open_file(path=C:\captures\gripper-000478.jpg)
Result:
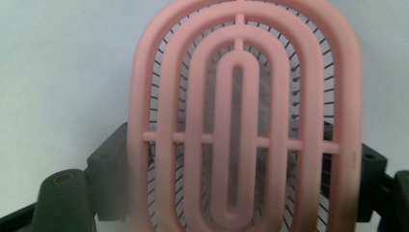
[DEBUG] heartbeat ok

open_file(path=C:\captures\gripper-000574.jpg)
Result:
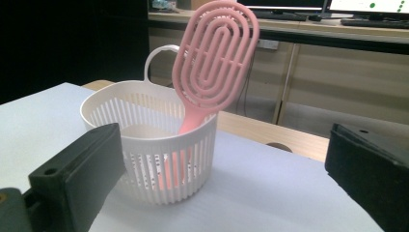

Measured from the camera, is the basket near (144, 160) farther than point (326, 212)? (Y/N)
N
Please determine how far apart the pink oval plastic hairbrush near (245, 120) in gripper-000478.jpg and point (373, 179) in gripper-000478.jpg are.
About 45 mm.
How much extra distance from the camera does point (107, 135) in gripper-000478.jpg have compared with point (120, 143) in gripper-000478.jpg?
Something like 35 mm.
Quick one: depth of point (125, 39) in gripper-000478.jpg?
The depth is 108 mm.
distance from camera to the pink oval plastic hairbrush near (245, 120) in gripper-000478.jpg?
The camera is 64 mm from the pink oval plastic hairbrush near (245, 120) in gripper-000478.jpg.
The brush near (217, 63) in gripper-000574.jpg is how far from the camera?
210 mm, roughly.
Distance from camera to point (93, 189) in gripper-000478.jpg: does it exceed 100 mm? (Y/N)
N
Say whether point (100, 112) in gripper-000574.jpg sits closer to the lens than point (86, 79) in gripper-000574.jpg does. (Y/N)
Y
